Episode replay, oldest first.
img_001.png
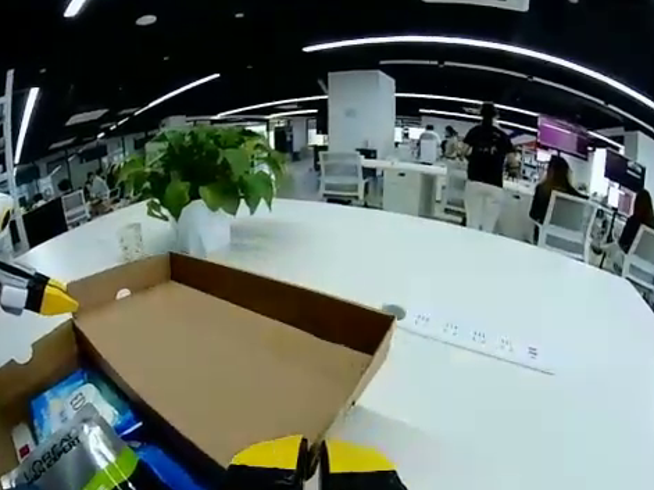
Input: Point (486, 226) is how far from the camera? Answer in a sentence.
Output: The depth at point (486, 226) is 245.9 cm.
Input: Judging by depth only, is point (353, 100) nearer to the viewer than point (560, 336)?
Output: No
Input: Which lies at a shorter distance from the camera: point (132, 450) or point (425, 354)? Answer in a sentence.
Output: In this photo, of point (132, 450) and point (425, 354), the one closer to the camera is point (132, 450).
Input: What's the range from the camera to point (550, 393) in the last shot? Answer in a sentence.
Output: Looking through the camera, point (550, 393) in the last shot is about 23.7 cm away.
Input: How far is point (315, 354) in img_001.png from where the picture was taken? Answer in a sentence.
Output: Point (315, 354) in img_001.png appears at a camera distance of 21.6 cm.
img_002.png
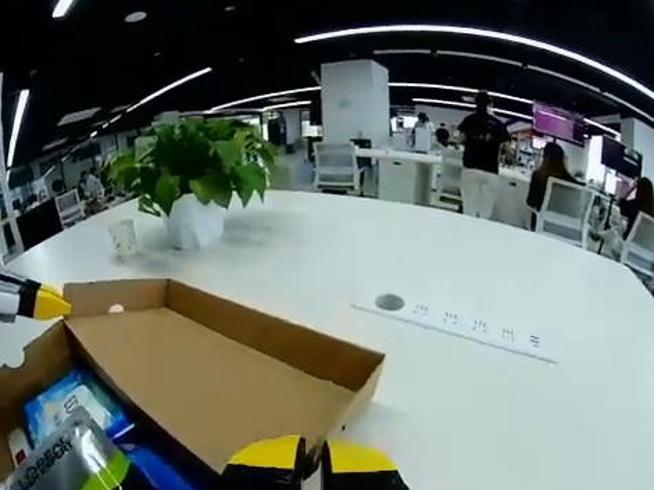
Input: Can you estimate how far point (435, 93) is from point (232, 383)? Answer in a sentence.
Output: The segment joining point (232, 383) and point (435, 93) has a length of 688.3 cm.
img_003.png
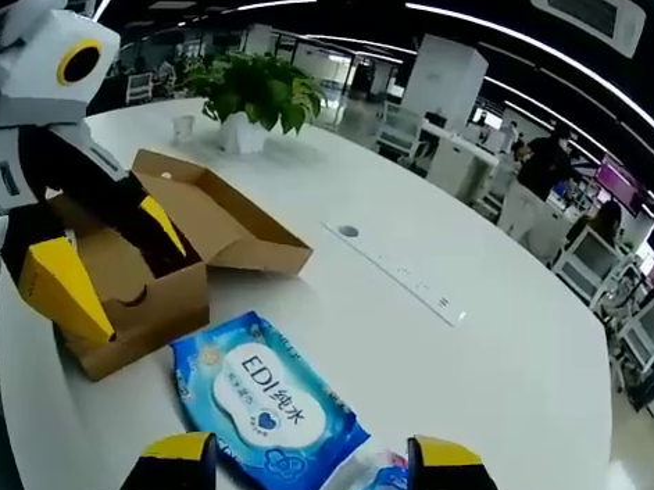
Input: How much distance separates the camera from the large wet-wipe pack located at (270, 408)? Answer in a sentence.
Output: The camera sees the large wet-wipe pack located at (270, 408) at a depth of 21.0 cm.
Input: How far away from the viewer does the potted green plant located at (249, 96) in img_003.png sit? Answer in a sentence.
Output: Relative to the camera, the potted green plant located at (249, 96) in img_003.png sits at a depth of 64.5 cm.
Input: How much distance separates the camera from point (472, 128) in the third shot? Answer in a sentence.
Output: The depth of point (472, 128) in the third shot is 464.8 cm.
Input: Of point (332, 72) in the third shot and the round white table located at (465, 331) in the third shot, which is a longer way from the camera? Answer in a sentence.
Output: Of the two, point (332, 72) in the third shot and the round white table located at (465, 331) in the third shot, the farther is point (332, 72) in the third shot.
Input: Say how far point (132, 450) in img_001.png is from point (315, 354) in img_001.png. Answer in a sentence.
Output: distance from point (132, 450) in img_001.png to point (315, 354) in img_001.png is roughly 15.5 cm
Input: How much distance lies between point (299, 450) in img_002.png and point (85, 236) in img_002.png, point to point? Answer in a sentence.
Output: Measured in 3D, the distance from point (299, 450) in img_002.png to point (85, 236) in img_002.png is 121.0 cm.
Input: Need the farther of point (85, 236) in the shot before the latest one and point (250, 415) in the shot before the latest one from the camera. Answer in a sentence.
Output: Between point (85, 236) in the shot before the latest one and point (250, 415) in the shot before the latest one, the more distant from the lens is point (85, 236) in the shot before the latest one.
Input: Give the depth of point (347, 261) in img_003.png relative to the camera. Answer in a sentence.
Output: The photo places point (347, 261) in img_003.png at a depth of 47.0 cm.
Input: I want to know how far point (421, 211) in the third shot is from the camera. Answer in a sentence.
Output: Measured from the camera, point (421, 211) in the third shot is 74.2 cm away.
